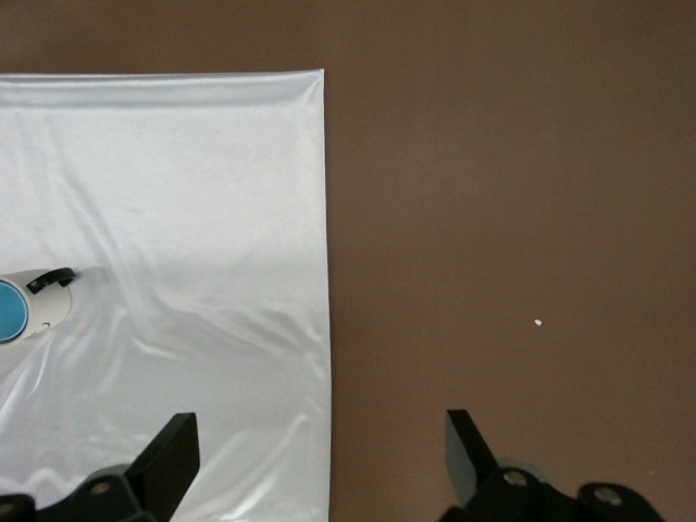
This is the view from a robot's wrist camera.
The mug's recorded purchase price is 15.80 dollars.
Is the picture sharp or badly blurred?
Fairly sharp

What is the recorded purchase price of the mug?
The mug's recorded purchase price is 15.80 dollars.

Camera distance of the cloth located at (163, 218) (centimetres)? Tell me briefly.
The camera sees the cloth located at (163, 218) at a depth of 59.4 centimeters.

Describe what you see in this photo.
A shiny white cloth covers the left part of a plain brown surface, and a white mug with a blue inside and a black handle lies on its side at the left edge. Two black gripper fingers reach in from the bottom. The right side is mostly bare apart from a tiny white speck.

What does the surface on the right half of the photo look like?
Plain, smooth and brown

